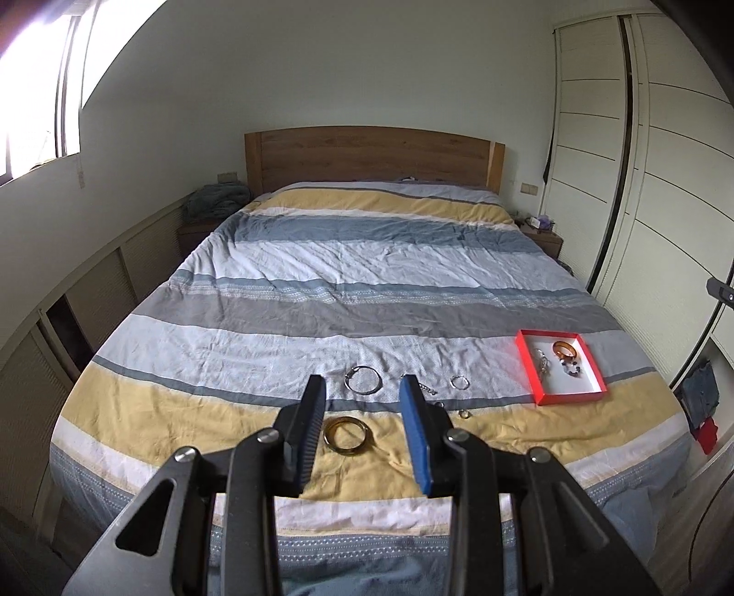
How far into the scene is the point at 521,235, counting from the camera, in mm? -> Around 1355 mm.
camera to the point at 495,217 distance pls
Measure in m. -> Around 1.508 m.
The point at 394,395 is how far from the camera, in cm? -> Around 51.6 cm.
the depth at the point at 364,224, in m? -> Around 1.286 m.
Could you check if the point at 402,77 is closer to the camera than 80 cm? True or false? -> False.
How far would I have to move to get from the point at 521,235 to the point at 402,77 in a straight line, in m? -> Around 1.329 m.
